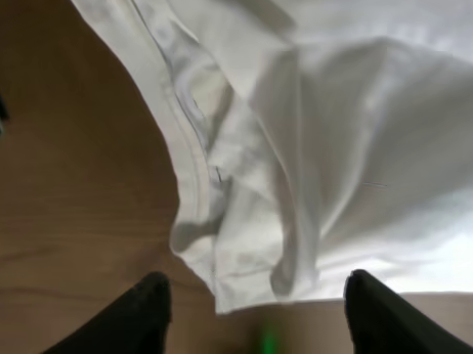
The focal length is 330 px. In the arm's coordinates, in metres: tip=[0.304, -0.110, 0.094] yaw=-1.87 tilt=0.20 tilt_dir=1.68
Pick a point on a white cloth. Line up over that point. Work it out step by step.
White cloth: pixel (366, 107)
Going straight down, the gripper lands at: (290, 138)
Error right in the image ≈ 0.037 m
Error up in the image ≈ 0.021 m
Image right, in the arm's axes = (cos(yaw), sin(yaw)) = (cos(-1.87), sin(-1.87)) = (-0.295, -0.956)
Image up, in the arm's axes = (-sin(yaw), cos(yaw)) = (0.956, -0.295)
Move = error right × image right + error up × image up = 0.037 × (-0.295, -0.956) + 0.021 × (0.956, -0.295) = (0.009, -0.042) m
Target = tip + move = (0.304, -0.110) + (0.009, -0.042) = (0.313, -0.152) m
Distance to move = √(0.009² + (-0.042)²) = 0.043 m
Lined up before moving (within 0.02 m)? 0.043 ≥ 0.02, so no
